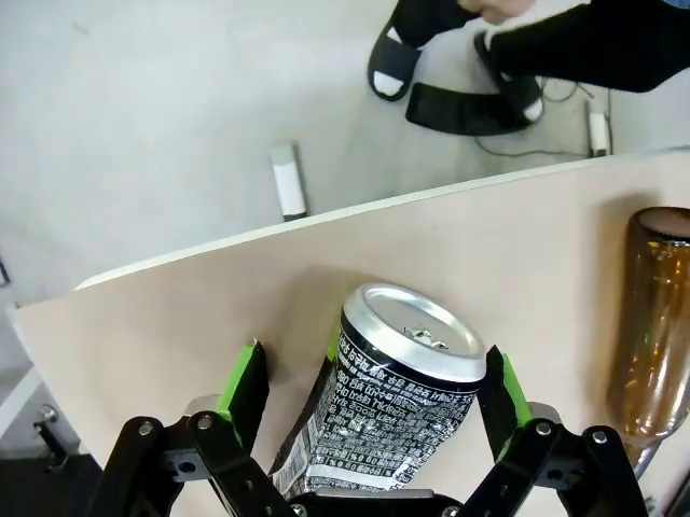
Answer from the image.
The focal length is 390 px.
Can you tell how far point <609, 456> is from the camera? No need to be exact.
That's 3in.

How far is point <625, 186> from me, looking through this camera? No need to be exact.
6in.

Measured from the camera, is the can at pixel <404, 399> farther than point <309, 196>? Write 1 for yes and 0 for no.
0

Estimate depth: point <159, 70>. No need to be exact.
Somewhere near 33in.

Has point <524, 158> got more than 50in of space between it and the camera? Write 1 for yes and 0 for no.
0

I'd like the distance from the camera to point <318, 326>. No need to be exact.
The depth is 6in.

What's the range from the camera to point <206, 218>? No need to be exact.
Looks like 38in.

